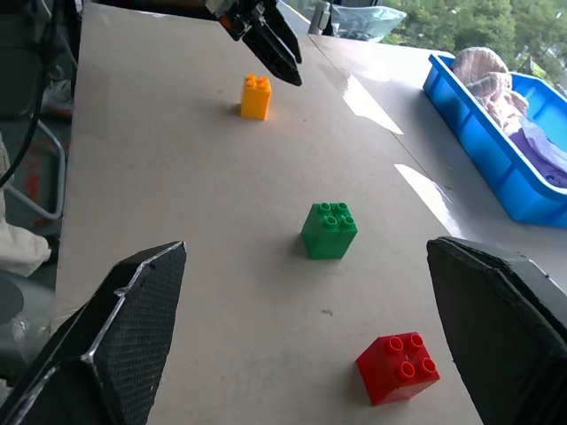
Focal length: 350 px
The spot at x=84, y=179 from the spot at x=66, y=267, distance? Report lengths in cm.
9 centimetres.

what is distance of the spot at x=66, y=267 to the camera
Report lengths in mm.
237 millimetres.

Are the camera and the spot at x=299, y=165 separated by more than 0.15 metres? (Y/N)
Y.

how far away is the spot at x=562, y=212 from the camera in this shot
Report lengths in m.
0.37 metres.

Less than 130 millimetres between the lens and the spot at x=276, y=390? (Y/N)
N.

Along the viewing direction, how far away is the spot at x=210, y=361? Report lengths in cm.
22 centimetres.

